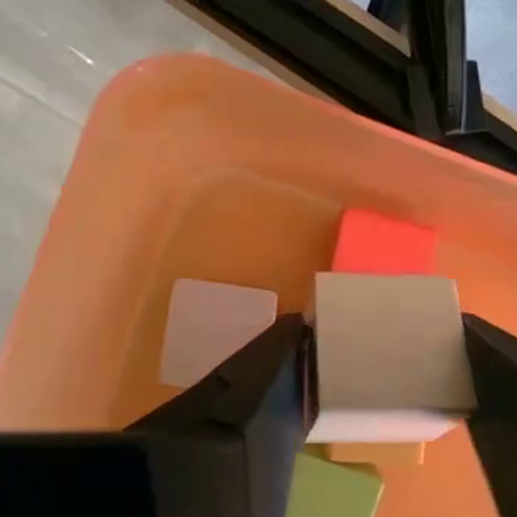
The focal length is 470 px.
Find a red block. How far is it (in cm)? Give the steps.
Position in the image: (378, 241)
Edge pixels: (337, 240), (434, 245)
Apparent span = √((434 − 337)² + (245 − 240)²) = 97 px
True span ≈ 3.1 cm
Distance from the camera = focal length × true span ÷ apparent span = 470 × 3.1 ÷ 97 = 15.0 cm
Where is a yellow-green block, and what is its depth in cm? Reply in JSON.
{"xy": [334, 498], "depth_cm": 14.4}
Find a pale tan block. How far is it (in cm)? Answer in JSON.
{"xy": [215, 327], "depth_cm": 15.1}
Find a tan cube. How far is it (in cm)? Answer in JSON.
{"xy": [385, 349], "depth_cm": 9.0}
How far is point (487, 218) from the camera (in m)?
0.142
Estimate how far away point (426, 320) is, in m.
0.094
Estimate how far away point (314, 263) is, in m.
0.178
